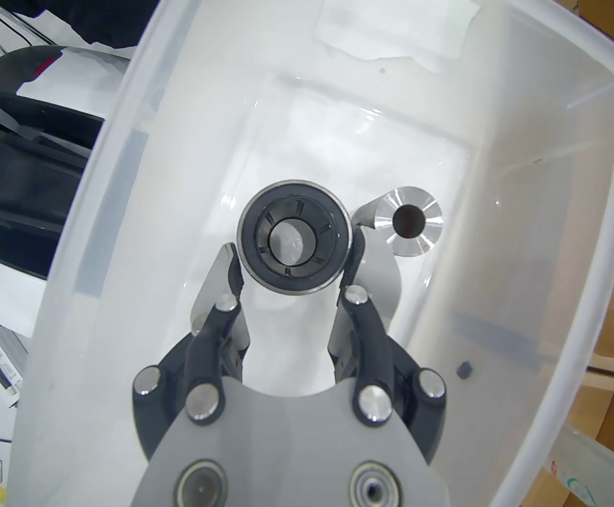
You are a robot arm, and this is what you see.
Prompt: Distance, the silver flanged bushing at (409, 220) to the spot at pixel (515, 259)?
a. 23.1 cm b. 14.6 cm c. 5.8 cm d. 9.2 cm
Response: c. 5.8 cm

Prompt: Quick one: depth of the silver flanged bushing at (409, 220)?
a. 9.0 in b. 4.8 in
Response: b. 4.8 in

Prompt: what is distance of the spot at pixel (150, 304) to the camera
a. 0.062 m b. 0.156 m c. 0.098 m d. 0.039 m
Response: b. 0.156 m

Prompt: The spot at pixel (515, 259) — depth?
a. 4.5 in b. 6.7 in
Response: a. 4.5 in

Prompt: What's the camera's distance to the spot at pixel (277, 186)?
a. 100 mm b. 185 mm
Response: a. 100 mm

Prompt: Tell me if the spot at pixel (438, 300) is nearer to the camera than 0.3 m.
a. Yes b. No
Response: a. Yes

